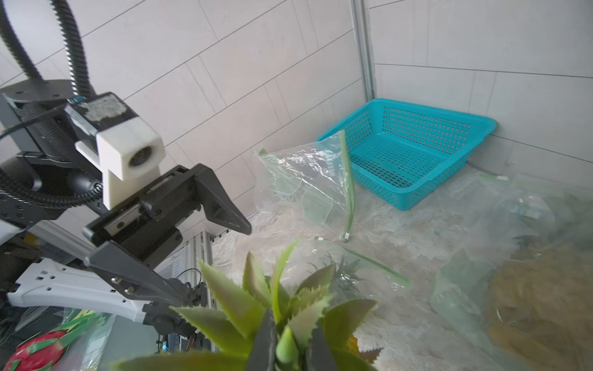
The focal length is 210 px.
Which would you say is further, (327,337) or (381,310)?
(381,310)

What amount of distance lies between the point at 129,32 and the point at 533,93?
787 mm

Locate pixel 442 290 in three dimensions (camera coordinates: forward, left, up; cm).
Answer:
(29.9, -22.3, -12.5)

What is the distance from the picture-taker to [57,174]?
0.218 meters

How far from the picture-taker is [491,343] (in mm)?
288

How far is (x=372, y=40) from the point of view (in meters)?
0.565

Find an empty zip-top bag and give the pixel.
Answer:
[305, 183]

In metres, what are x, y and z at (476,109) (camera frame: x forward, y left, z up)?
(0.429, -0.391, 0.169)

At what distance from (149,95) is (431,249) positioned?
2.401 ft

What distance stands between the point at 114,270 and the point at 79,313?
92.1 cm

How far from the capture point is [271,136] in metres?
0.688

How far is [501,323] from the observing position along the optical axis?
0.251 meters

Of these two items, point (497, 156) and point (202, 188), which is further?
point (497, 156)

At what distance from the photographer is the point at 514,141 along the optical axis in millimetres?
401

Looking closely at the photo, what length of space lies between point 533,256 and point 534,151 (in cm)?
22.2

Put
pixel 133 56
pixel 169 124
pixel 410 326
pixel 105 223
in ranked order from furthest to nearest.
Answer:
pixel 169 124, pixel 133 56, pixel 410 326, pixel 105 223

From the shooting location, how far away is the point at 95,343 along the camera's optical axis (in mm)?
617

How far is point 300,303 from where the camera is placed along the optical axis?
0.095 meters
